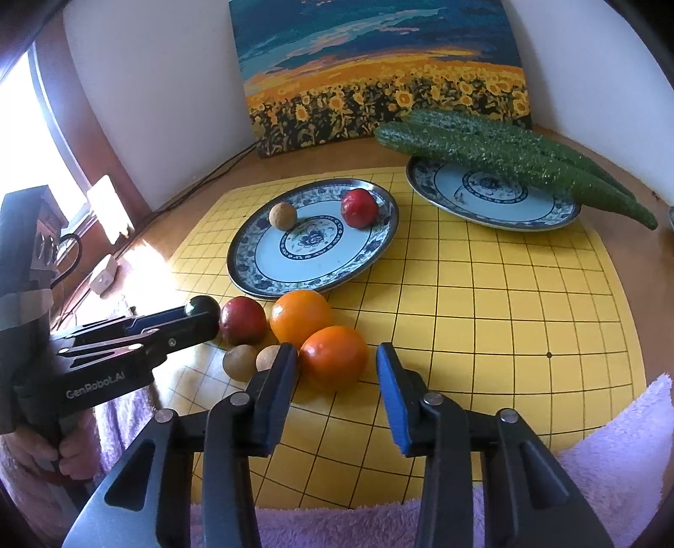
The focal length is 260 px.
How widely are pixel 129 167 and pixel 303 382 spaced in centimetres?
58.7

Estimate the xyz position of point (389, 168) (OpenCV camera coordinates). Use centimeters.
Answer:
(5.8, -13.1, 27.1)

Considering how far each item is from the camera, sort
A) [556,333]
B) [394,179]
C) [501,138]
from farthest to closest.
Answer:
[394,179] → [501,138] → [556,333]

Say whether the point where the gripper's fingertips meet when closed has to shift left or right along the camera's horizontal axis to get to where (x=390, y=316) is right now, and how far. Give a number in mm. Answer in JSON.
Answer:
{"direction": "right", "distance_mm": 30}

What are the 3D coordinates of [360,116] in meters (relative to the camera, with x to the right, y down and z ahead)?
(0.036, -0.266, 0.353)

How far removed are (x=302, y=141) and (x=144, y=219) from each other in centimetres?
38.9

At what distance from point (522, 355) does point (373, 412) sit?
87 mm

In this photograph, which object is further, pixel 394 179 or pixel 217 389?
pixel 394 179

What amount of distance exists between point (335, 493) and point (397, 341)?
0.292 ft

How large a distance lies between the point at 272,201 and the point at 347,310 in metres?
0.154

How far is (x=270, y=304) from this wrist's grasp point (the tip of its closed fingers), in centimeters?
7.6

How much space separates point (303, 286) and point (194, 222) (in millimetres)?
260

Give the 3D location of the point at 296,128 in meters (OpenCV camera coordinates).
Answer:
(-0.070, -0.265, 0.386)

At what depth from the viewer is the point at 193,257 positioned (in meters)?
0.262

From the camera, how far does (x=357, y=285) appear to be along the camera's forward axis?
0.572ft

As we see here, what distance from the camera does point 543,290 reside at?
129 mm

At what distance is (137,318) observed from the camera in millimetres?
145

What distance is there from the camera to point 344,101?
13.51 inches

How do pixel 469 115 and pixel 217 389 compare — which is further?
pixel 469 115

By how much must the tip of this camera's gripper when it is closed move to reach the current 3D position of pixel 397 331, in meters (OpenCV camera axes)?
(0.033, -0.009, 0.015)

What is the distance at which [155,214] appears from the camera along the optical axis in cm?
44.8

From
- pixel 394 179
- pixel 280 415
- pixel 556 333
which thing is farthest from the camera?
pixel 394 179

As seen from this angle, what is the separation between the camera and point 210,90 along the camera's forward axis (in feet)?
1.238

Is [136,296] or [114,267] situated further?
[114,267]

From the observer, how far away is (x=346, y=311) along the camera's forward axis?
0.533 feet

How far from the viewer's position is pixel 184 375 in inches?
6.28

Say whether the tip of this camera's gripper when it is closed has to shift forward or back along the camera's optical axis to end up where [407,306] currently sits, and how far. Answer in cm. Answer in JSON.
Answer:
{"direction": "forward", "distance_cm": 2.4}
